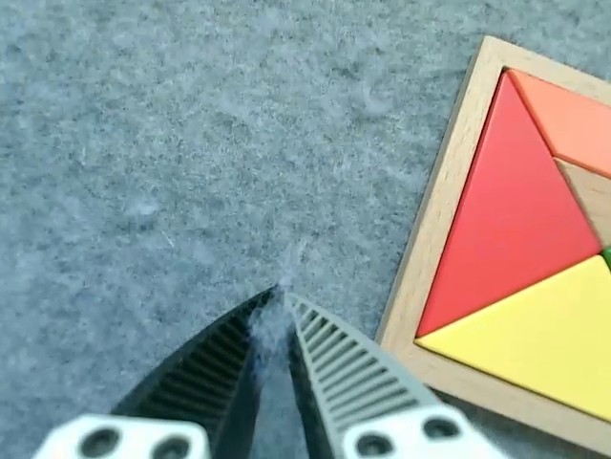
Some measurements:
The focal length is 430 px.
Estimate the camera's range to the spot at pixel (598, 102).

0.151 meters

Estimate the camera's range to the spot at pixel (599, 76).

0.163 meters

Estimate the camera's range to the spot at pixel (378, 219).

0.148 meters

